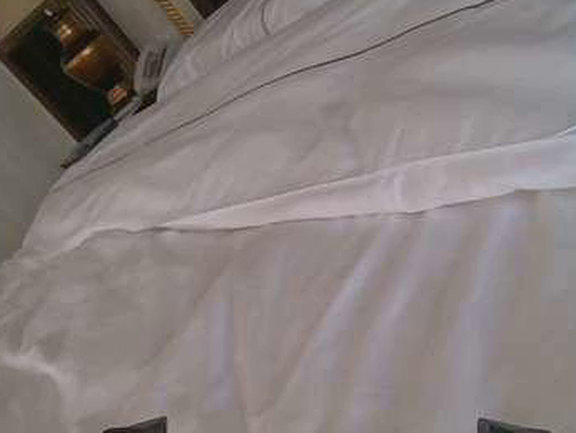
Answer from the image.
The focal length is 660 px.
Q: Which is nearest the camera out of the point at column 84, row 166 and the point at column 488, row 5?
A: Closer: the point at column 488, row 5
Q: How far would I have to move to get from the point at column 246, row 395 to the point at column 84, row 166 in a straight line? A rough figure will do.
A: My estimate is 102 cm.
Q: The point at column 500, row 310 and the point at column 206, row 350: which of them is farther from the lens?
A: The point at column 206, row 350 is more distant.
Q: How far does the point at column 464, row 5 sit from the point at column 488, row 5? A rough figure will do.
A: The distance is about 3 cm.
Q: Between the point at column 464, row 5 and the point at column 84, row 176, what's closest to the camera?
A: The point at column 464, row 5 sits closer.
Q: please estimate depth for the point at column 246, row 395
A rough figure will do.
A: It's about 43 cm away.
